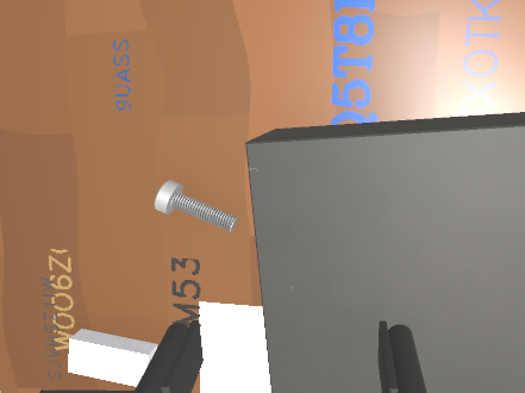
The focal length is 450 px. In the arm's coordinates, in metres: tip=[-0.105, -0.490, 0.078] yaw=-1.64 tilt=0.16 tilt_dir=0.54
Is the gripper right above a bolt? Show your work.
Bolt: pixel (191, 205)
Going straight down, the gripper lands at: (332, 212)
Offset right in the picture ≈ -0.087 m
Offset up in the picture ≈ -0.013 m
Picture right, in the arm's axes = (cos(yaw), sin(yaw)) = (cos(-1.64), sin(-1.64)) = (-0.069, -0.998)
Picture up, in the arm's axes = (-sin(yaw), cos(yaw)) = (0.998, -0.069)
Move = offset right × picture right + offset up × picture up = -0.087 × (-0.069, -0.998) + (-0.013) × (0.998, -0.069) = (-0.007, 0.088) m
New position = tip + move = (-0.105, -0.490) + (-0.007, 0.088) = (-0.112, -0.402) m
Length of the move = √((-0.007)² + 0.088²) = 0.088 m
Lined up (within 0.02 m)? 0.088 ≥ 0.02, so no
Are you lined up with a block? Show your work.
Block: pixel (108, 356)
Going straight down, the gripper lands at: (332, 212)
Offset right in the picture ≈ -0.148 m
Offset up in the picture ≈ -0.113 m
Picture right, in the arm's axes = (cos(yaw), sin(yaw)) = (cos(-1.64), sin(-1.64)) = (-0.069, -0.998)
Picture up, in the arm's axes = (-sin(yaw), cos(yaw)) = (0.998, -0.069)
Move = offset right × picture right + offset up × picture up = -0.148 × (-0.069, -0.998) + (-0.113) × (0.998, -0.069) = (-0.103, 0.156) m
New position = tip + move = (-0.105, -0.490) + (-0.103, 0.156) = (-0.208, -0.334) m
Length of the move = √((-0.103)² + 0.156²) = 0.187 m
Lined up (within 0.02 m)? 0.187 ≥ 0.02, so no
